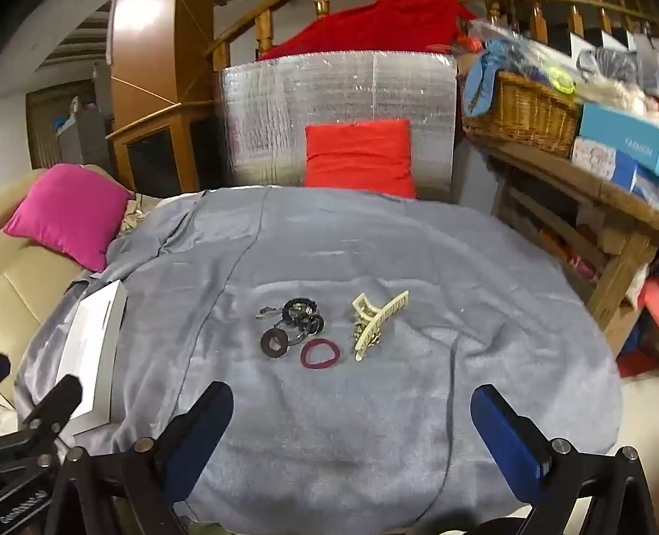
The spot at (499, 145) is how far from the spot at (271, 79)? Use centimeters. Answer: 90.4 centimeters
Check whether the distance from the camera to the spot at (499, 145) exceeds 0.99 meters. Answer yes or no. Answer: No
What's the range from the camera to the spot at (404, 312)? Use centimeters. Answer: 45.3 centimeters
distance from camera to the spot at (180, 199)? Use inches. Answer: 34.4 inches
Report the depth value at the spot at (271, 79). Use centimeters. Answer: 99.6 centimeters
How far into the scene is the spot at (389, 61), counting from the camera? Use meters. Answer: 0.914 meters
